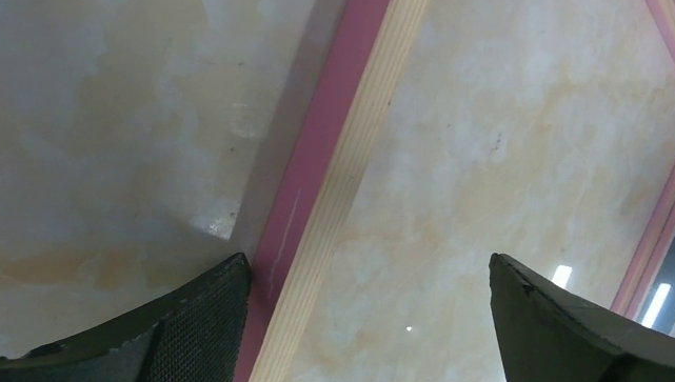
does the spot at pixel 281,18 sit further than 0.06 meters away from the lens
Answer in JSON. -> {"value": true}
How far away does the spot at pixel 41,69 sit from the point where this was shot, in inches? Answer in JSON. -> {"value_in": 4.2}
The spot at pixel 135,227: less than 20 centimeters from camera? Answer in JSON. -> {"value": true}
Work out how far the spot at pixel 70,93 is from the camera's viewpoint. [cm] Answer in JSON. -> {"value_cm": 11.2}
